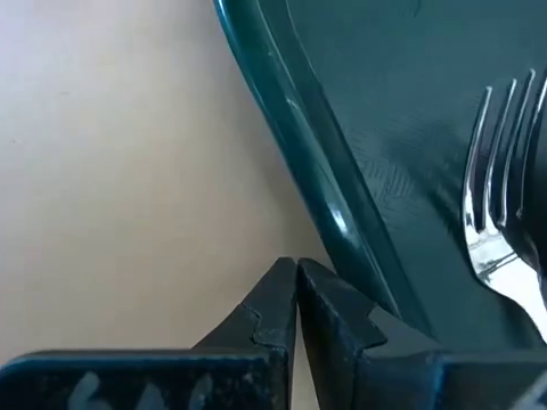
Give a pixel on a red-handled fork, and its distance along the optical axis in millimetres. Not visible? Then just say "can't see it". can't see it
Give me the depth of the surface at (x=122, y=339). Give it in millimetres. 116 millimetres.
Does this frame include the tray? yes
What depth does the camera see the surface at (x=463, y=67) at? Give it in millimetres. Around 134 millimetres.
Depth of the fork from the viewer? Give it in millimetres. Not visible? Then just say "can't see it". It's about 136 millimetres away.
